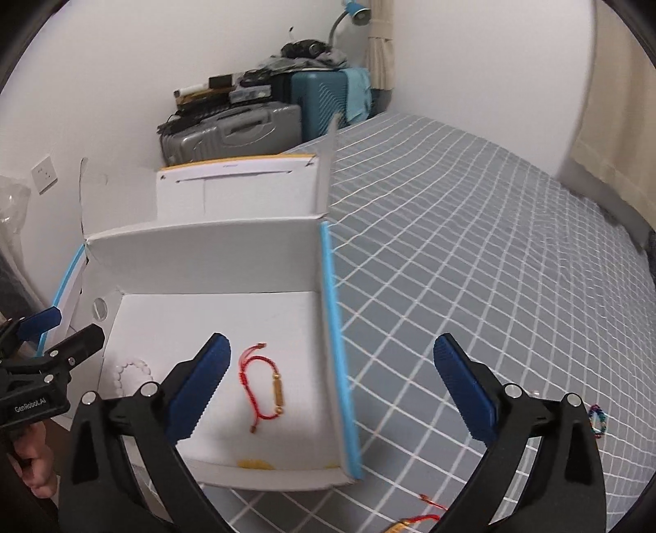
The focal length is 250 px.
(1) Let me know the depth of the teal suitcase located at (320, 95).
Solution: The teal suitcase located at (320, 95) is at a depth of 73.8 centimeters.
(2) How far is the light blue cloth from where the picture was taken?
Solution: The distance between the camera and the light blue cloth comes out to 87.0 centimeters.
